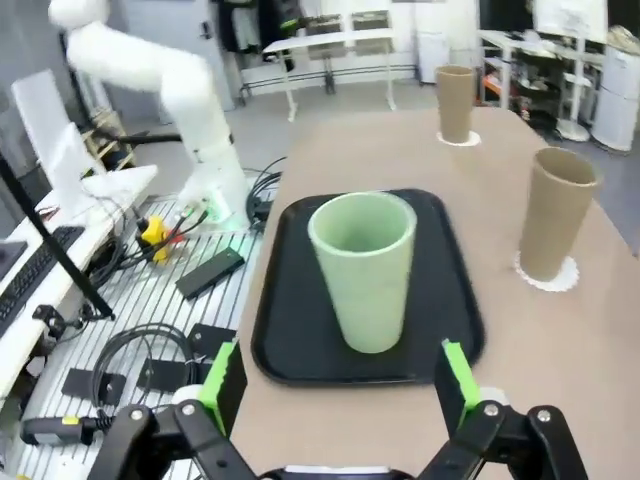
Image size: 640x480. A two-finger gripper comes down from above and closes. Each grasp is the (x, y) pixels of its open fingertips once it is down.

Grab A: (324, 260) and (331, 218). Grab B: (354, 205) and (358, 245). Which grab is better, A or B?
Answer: B

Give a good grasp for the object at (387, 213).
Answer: [[309, 268], [416, 272]]

